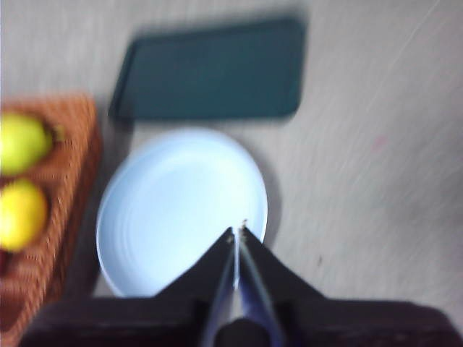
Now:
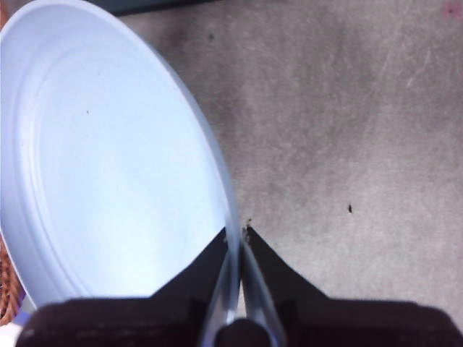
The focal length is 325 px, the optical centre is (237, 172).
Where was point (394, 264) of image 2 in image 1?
hidden
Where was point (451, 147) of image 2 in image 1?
[383, 223]
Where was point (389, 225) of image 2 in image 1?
[346, 275]
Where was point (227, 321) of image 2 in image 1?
moved
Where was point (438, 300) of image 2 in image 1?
hidden
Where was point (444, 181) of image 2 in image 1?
[380, 244]
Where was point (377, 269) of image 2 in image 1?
hidden
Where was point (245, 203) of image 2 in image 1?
hidden
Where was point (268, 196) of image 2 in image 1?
hidden
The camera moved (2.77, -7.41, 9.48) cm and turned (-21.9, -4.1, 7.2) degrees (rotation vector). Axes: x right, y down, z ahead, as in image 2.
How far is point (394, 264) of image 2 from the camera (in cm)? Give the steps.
Same point in image 1: hidden, so can't triangulate
Estimated depth ≈ 22.1 cm
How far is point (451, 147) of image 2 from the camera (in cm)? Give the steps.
Same point in image 1: (383, 223)
Lens distortion: small
Corrected for the turn = (383, 223) rotated by (21.9, 4.1, -7.2) degrees = (414, 75)
Disparity in y = 75 - 147 = -72 px
Pixels from centre = 75 - 172 = -97 px
Depth = (focal length × move down - pixels from centre × move ahead) / disparity = (325 × (-7.41) - (-97) × 9.48) / (-72) = (-2408.25 - (-919.56)) / (-72) = -1488.69 / (-72) = 20.7 cm
